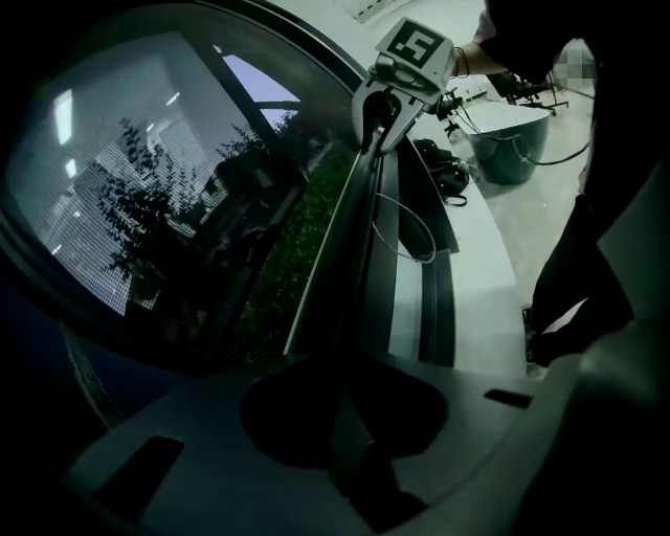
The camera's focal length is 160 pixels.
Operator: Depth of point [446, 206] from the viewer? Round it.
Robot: 89 cm
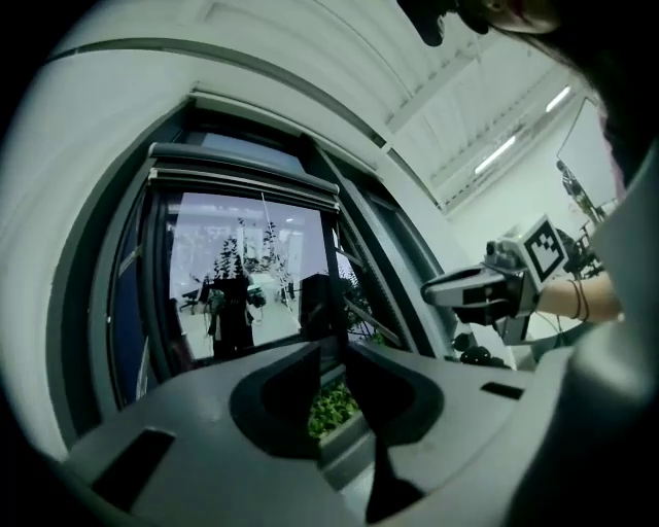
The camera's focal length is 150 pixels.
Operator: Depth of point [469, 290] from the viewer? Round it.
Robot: 14 cm
